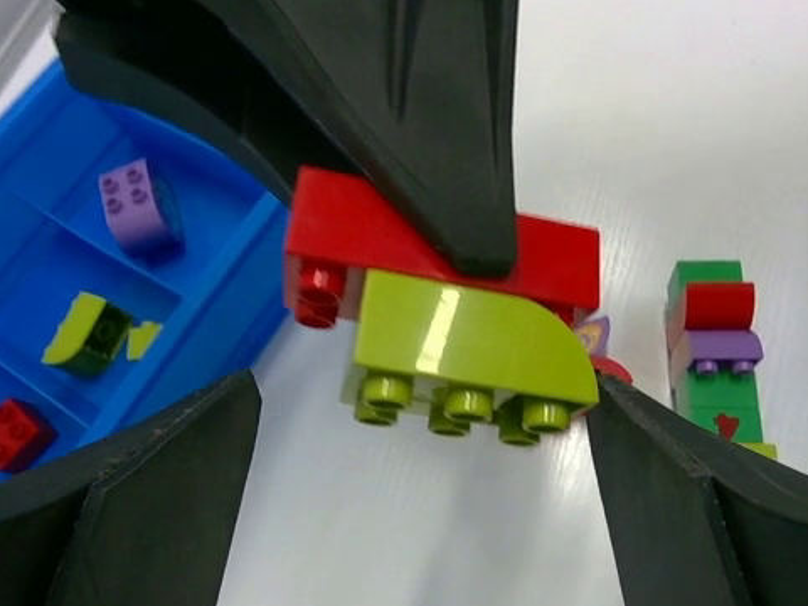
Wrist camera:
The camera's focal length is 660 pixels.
Depth-wise, along the approach, the blue tray seen at (10, 236) lies in front of the fingers by 22.5 cm.
Lining my fingers up with the blue tray seen at (10, 236) takes a sideways move of 27.2 cm left.
Measured at the fingertips, my distance to the purple butterfly brick seen at (137, 199) is 32.2 cm.
